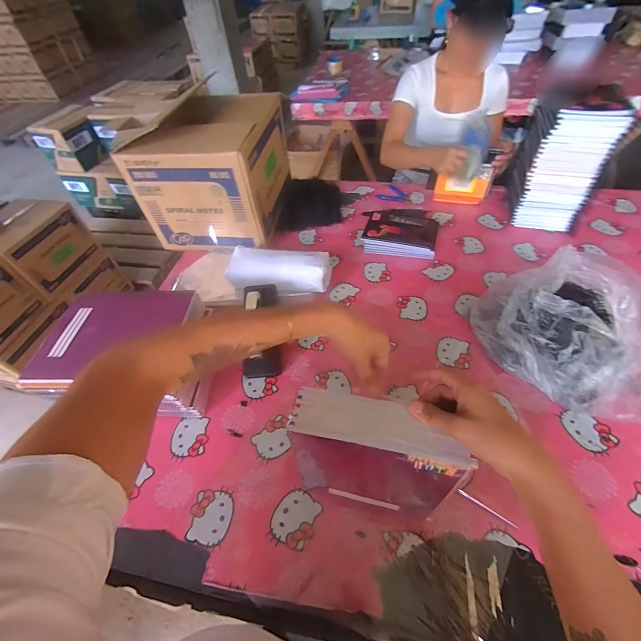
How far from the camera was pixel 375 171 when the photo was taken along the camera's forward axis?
86.76 inches

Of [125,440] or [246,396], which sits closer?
[125,440]

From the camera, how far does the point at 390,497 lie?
0.527 metres

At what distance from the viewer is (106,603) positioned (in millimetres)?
473

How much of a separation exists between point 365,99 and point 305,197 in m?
1.219

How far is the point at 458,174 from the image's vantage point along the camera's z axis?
3.269 ft

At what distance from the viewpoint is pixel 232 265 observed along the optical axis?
2.693ft

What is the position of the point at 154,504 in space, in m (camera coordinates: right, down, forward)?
(-0.291, 0.323, 0.547)

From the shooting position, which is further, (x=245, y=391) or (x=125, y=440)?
(x=245, y=391)

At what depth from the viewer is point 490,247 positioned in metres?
0.927

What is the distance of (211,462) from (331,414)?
13.32 inches

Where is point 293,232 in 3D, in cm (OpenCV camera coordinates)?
(-8.7, -28.9, 101.9)

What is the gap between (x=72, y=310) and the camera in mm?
615

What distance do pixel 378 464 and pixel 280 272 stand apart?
18.70 inches

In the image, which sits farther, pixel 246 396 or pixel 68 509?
pixel 246 396

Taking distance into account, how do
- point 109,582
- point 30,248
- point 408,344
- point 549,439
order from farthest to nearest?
1. point 30,248
2. point 408,344
3. point 549,439
4. point 109,582

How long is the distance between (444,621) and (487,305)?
55.7cm

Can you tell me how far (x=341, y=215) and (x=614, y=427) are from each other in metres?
0.874

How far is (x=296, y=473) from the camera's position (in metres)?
0.564

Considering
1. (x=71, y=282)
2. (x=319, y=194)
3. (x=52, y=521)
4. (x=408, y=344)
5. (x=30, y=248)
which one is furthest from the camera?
(x=71, y=282)

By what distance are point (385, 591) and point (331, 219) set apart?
94.4 cm

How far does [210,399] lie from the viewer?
67.1cm

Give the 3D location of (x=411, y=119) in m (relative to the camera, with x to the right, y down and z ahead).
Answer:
(0.338, -0.743, 1.153)
